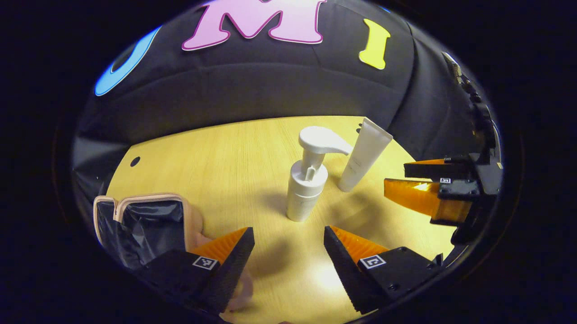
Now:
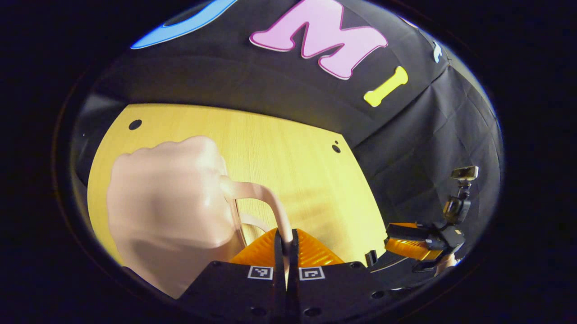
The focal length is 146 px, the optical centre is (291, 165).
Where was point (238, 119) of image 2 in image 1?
[227, 131]
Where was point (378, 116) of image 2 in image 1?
[396, 81]
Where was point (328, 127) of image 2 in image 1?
[346, 112]
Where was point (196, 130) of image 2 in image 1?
[181, 152]
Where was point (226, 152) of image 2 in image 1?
[207, 168]
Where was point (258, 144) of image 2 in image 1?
[249, 151]
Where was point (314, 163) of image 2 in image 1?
[337, 159]
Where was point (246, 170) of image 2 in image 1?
[228, 186]
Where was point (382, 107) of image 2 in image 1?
[392, 69]
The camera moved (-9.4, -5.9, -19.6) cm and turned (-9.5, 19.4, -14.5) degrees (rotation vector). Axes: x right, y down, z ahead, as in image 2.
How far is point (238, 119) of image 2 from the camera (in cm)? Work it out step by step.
In image 1: (227, 131)
Lens distortion: too large to triangulate
Estimated depth: about 52.8 cm
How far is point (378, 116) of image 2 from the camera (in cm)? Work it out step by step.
In image 1: (396, 81)
Lens distortion: too large to triangulate
Estimated depth: about 66.6 cm
